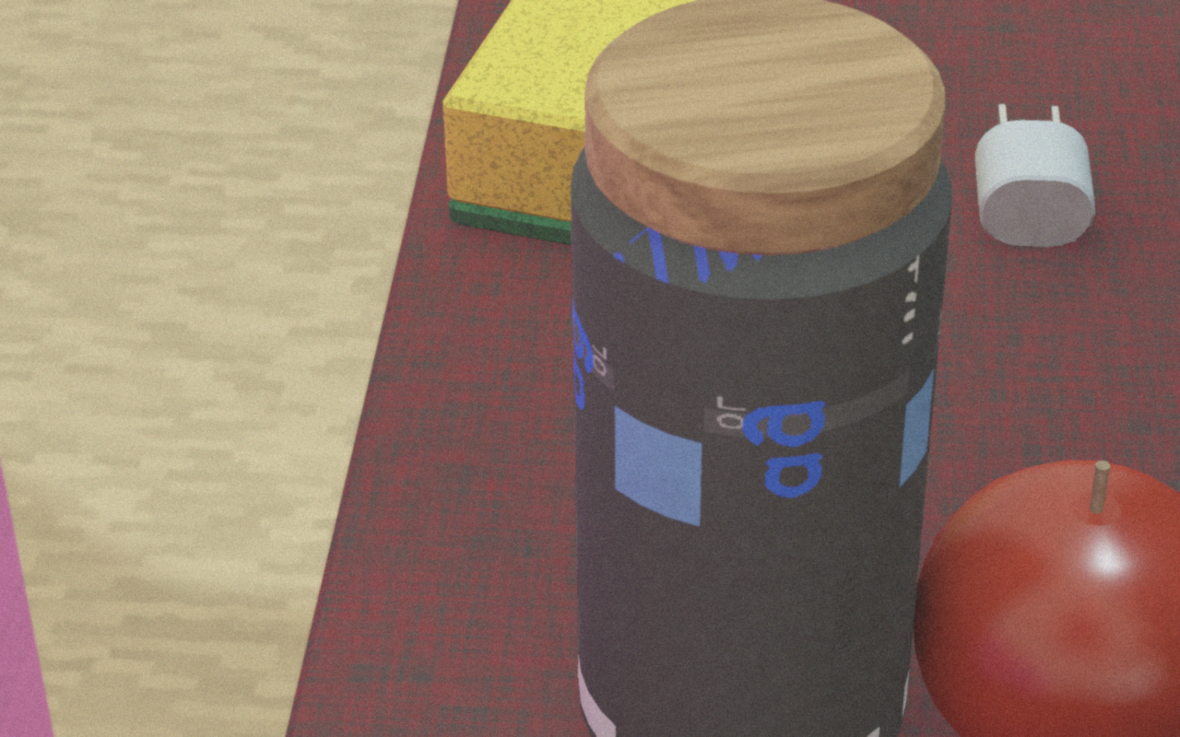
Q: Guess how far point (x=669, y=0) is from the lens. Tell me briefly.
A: Point (x=669, y=0) sits 25.3 in from the camera.
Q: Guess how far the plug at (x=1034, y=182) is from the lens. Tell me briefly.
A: The plug at (x=1034, y=182) sits 24.1 in from the camera.
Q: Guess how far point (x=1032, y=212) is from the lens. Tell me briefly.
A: Point (x=1032, y=212) sits 24.3 in from the camera.
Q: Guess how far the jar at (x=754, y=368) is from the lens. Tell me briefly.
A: The jar at (x=754, y=368) sits 16.3 in from the camera.
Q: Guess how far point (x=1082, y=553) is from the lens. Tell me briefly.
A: Point (x=1082, y=553) sits 18.1 in from the camera.
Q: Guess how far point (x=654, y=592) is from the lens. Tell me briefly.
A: Point (x=654, y=592) sits 17.8 in from the camera.
